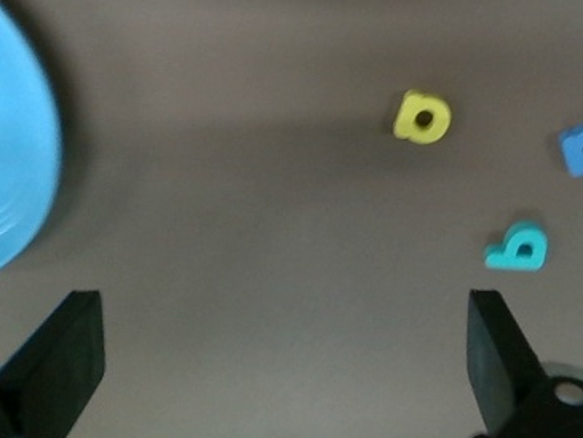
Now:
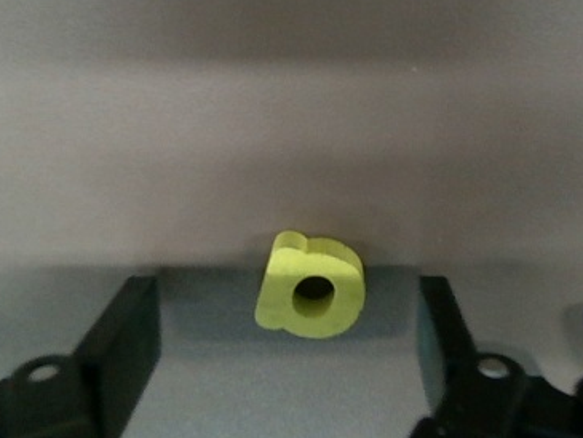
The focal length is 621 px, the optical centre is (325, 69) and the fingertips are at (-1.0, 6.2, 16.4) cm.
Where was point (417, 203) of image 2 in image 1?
[475, 75]
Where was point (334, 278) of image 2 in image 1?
[434, 112]
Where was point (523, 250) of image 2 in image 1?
[524, 100]
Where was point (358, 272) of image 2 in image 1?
[446, 108]
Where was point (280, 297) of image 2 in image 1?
[407, 121]
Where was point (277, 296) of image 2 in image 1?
[406, 121]
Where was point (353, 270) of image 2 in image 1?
[443, 108]
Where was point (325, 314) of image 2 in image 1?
[429, 130]
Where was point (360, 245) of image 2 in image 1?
[445, 95]
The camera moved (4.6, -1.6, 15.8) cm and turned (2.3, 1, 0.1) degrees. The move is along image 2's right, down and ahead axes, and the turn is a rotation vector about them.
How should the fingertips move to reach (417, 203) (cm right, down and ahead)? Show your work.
In image 1: (475, 75)
Lens distortion: small
Corrected for the turn = (475, 75) rotated by (-2.3, -1, -0.1) degrees = (464, 100)
Shift in y = 100 - 203 = -103 px
Pixels from centre = 100 - 69 = 31 px
Depth = (focal length * move down - pixels from centre * move ahead) / shift = (621 * (-1.6) - 31 * 15.8) / (-103) = (-993.6 - 489.8) / (-103) = -1483.4 / (-103) = 14.4 cm
Right of the camera = (x - centre x) * depth / focal length = (417 - 325) * 14.4 / 621 = 2.1 cm
Down from the camera = (y - centre y) * depth / focal length = (203 - 69) * 14.4 / 621 = 3.1 cm
From the fingertips = (right, down, depth) - fingertips = (2.1, 3.1, 14.4) - (-1.0, 6.2, 16.4) = (3.1, -3.1, -2.0) cm
Is that point where the fingertips would close? no
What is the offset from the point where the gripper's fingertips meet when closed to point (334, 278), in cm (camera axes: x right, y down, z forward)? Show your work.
In image 1: (434, 112)
Lens distortion: small
Corrected for the turn = (434, 112) rotated by (-2.3, -1, -0.1) degrees = (423, 137)
Shift in y = 137 - 278 = -141 px
Pixels from centre = 137 - 69 = 68 px
Depth = (focal length * move down - pixels from centre * move ahead) / shift = (621 * (-1.6) - 68 * 15.8) / (-141) = (-993.6 - 1074.4) / (-141) = -2068 / (-141) = 14.7 cm
Right of the camera = (x - centre x) * depth / focal length = (334 - 325) * 14.7 / 621 = 0.2 cm
Down from the camera = (y - centre y) * depth / focal length = (278 - 69) * 14.7 / 621 = 4.9 cm
From the fingertips = (right, down, depth) - fingertips = (0.2, 4.9, 14.7) - (-1.0, 6.2, 16.4) = (1.2, -1.3, -1.7) cm
Is that point where the fingertips would close? maybe
